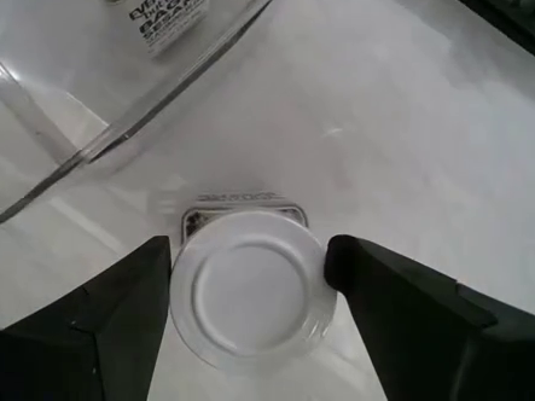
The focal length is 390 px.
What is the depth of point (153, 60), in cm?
20.0
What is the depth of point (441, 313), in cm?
6.5
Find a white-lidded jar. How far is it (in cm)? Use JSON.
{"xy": [251, 291], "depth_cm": 9.7}
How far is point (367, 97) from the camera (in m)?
0.202
